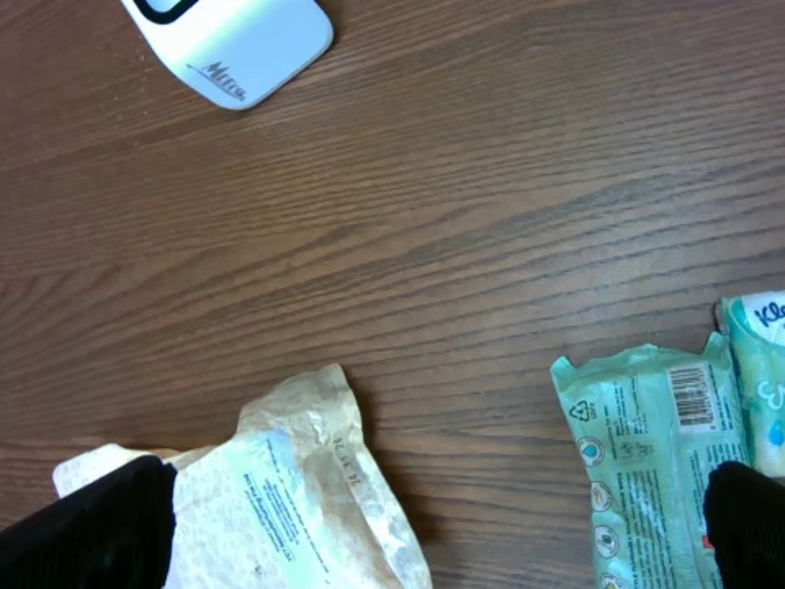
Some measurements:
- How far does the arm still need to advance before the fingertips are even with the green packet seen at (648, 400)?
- approx. 12.1 centimetres
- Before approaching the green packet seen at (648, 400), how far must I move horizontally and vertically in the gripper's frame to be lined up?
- 8.5 centimetres to the right / 6.9 centimetres down
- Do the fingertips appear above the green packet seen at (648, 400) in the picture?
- no
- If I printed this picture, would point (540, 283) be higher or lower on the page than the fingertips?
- higher
